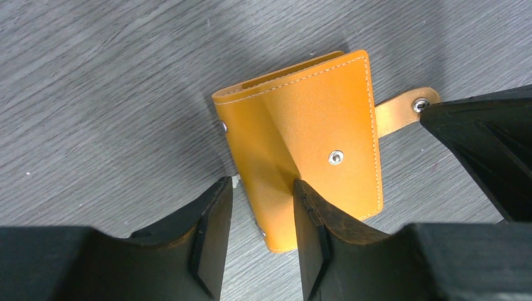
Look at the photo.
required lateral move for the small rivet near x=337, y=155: right
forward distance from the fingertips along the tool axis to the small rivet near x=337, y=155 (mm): 12
